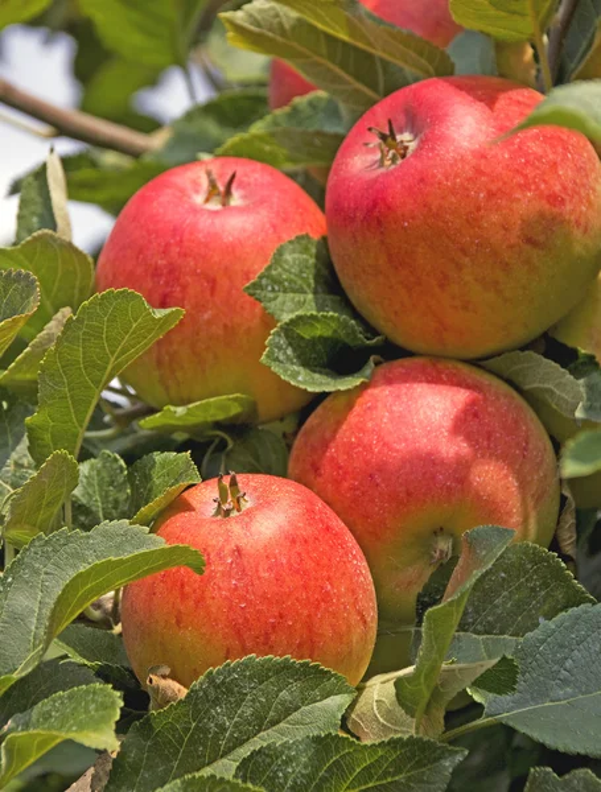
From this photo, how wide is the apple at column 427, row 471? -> 6.4 cm.
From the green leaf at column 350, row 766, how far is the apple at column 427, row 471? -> 10.3 cm.
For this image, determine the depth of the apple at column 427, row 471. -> 53.3 cm.
